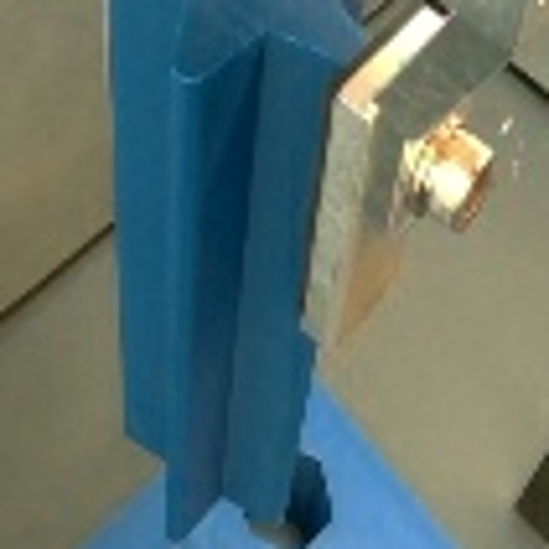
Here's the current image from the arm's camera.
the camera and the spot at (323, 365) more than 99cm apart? nope
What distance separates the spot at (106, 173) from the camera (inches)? In this image, the depth of the spot at (106, 173) is roughly 19.1in.
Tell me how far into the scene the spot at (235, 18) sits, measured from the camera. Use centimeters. The camera is separated from the spot at (235, 18) by 12.2cm.
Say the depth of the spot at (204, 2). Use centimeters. In this image, the depth of the spot at (204, 2) is roughly 12.3cm.
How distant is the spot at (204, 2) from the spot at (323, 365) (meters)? Measured point to point, the spot at (323, 365) and the spot at (204, 2) are 0.357m apart.
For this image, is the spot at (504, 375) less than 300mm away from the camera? nope
